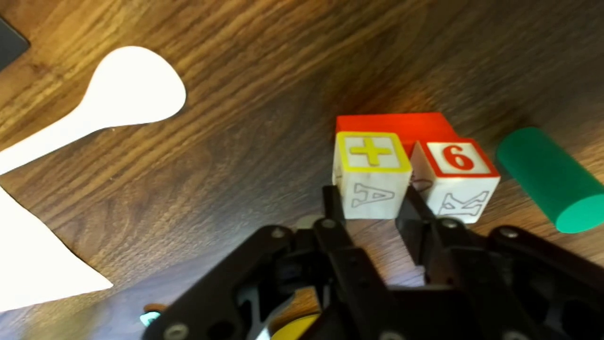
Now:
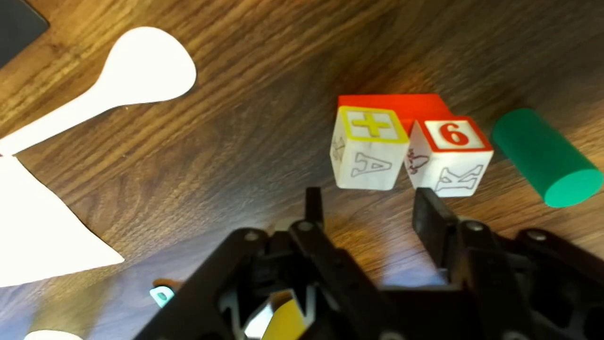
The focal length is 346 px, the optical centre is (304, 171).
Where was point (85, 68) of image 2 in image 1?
[68, 88]
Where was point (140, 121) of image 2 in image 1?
[128, 143]
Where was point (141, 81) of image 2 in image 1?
[128, 102]
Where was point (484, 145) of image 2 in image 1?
[490, 170]
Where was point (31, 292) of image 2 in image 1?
[15, 319]
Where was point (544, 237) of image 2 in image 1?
on the gripper
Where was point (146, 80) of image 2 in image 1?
[133, 102]
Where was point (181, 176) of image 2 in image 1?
[172, 199]
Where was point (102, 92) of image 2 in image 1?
[86, 114]
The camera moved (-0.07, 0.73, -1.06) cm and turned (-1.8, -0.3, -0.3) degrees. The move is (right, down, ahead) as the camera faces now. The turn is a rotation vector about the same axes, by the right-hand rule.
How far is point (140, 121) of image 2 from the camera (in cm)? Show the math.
Same point in image 1: (128, 143)
Lens distortion: small
Corrected for the turn = (128, 143) rotated by (1.8, 0.3, 0.3) degrees = (130, 131)
Disparity in x = 130 - 140 = -10 px
Pixels from centre = 130 - 304 = -174 px
Depth = (focal length * move right - pixels from centre * move ahead) / disparity = (346 * (-0.07) - (-174) * (-1.06)) / (-10) = (-24.22 - 184.44) / (-10) = -208.66 / (-10) = 20.9 cm
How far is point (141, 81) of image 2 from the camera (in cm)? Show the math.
Same point in image 1: (128, 102)
Lens distortion: small
Corrected for the turn = (128, 102) rotated by (1.8, 0.3, 0.3) degrees = (129, 90)
Disparity in x = 129 - 141 = -12 px
Pixels from centre = 129 - 304 = -175 px
Depth = (focal length * move right - pixels from centre * move ahead) / disparity = (346 * (-0.07) - (-175) * (-1.06)) / (-12) = (-24.22 - 185.5) / (-12) = -209.72 / (-12) = 17.5 cm
